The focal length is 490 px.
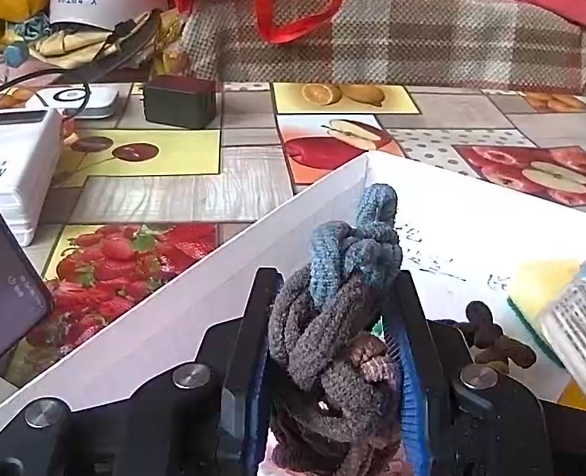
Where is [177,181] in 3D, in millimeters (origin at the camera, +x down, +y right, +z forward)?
(-41, -87, 358)

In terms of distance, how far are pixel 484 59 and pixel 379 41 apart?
0.167m

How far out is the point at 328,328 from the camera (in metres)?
0.087

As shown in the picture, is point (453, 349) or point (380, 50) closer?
point (453, 349)

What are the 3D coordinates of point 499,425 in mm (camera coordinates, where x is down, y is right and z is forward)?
(30, 31, 67)

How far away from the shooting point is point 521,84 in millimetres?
667

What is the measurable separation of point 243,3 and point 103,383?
579 mm

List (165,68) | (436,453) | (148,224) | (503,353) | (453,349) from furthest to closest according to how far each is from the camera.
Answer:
(165,68), (148,224), (503,353), (453,349), (436,453)

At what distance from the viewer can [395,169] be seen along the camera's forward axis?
0.314 m

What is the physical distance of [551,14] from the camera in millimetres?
609

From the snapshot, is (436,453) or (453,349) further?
(453,349)

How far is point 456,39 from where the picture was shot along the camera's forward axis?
0.652 metres

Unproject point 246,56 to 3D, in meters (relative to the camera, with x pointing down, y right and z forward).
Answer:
(-0.254, -0.069, 0.659)

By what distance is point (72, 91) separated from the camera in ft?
1.518

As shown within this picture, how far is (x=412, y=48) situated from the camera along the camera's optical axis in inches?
26.01

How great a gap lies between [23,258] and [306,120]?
0.334m

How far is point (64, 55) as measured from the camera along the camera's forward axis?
65.9 cm

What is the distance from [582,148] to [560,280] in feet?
1.032

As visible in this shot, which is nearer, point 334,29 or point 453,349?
point 453,349

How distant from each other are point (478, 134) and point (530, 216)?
0.737 ft

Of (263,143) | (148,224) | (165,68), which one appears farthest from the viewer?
(165,68)

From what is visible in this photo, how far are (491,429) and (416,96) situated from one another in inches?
20.67

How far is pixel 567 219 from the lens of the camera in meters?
0.263
